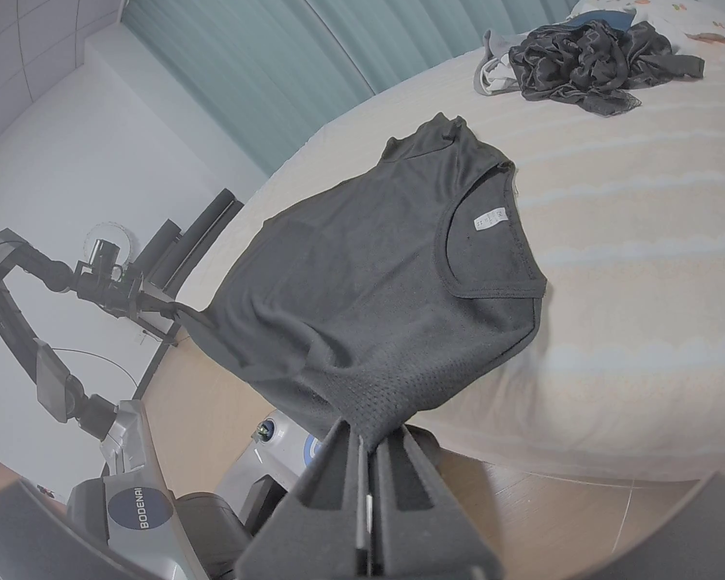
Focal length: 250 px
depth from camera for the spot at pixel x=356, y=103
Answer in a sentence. The camera sees the spot at pixel x=356, y=103 at a depth of 1579 millimetres.
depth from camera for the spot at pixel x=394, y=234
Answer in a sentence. The camera sees the spot at pixel x=394, y=234 at a depth of 268 millimetres.
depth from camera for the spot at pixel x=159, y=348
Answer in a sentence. The camera sees the spot at pixel x=159, y=348 at a depth of 2034 millimetres.
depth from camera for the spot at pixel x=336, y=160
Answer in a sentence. The camera sees the spot at pixel x=336, y=160 at a depth of 672 millimetres.
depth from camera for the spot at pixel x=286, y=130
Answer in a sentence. The camera sees the spot at pixel x=286, y=130 at a depth of 1995 millimetres.
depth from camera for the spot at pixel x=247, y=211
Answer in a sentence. The camera sees the spot at pixel x=247, y=211 at a depth of 1014 millimetres.
